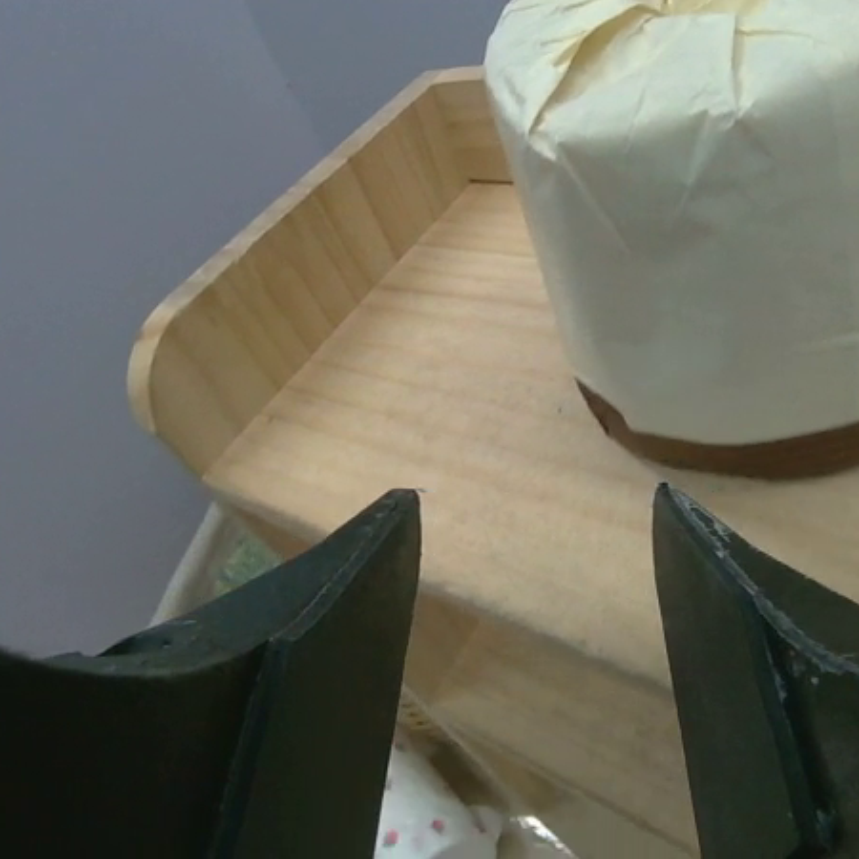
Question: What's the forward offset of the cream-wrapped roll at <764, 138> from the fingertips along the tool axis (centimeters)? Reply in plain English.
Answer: Estimated 3.3 cm.

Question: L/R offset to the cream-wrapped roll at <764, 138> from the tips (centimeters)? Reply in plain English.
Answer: Just about 3.9 cm to the right.

